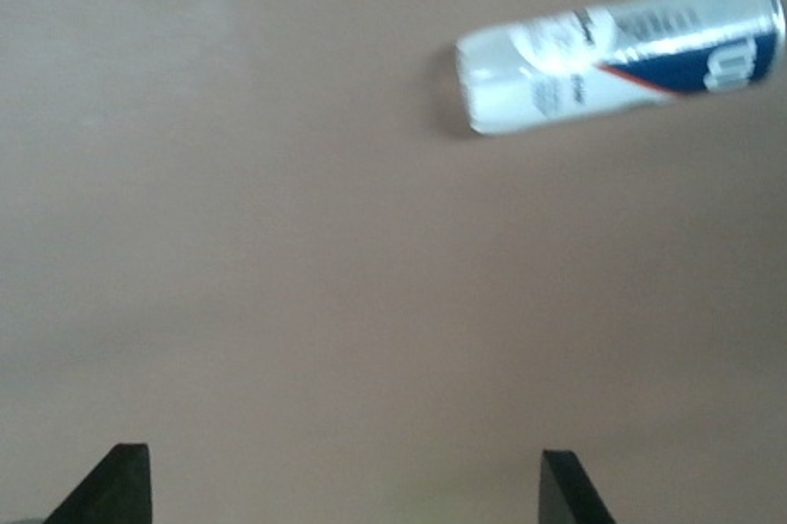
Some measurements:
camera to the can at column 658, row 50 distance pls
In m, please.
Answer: Approximately 0.441 m
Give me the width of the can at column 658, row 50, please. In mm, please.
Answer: Approximately 71 mm
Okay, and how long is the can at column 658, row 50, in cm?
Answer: Approximately 21.4 cm
